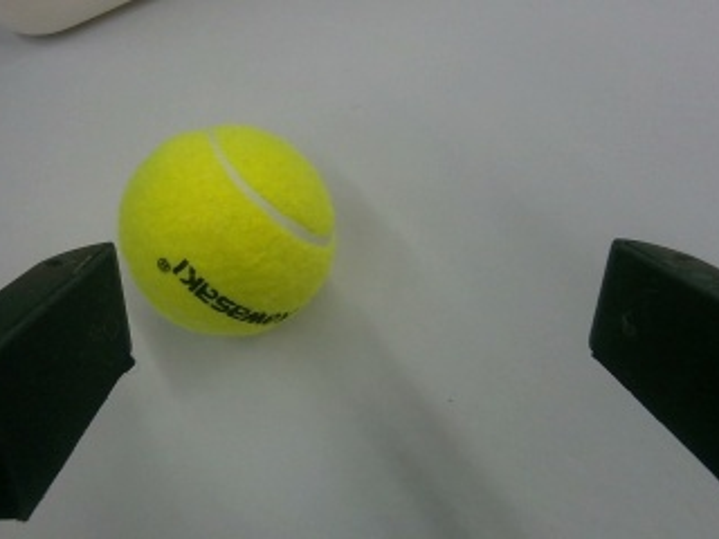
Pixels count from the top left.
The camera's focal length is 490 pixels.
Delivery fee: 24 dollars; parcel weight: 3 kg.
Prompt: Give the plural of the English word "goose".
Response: Geese

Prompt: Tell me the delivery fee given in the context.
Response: 24 dollars

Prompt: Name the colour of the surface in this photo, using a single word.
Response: White

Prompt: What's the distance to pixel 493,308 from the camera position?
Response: It's about 18.2 cm away.

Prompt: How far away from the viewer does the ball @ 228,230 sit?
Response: Somewhere near 12.4 cm.

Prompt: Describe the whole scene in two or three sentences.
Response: A yellow tennis ball with a pale curved seam and black lettering rests on a plain, light surface. Two dark gripper fingers reach in from the left and right edges. Part of a pale object shows in the top left corner.

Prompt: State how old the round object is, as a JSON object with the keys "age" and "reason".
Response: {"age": null, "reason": "The photo can't show how old it is."}

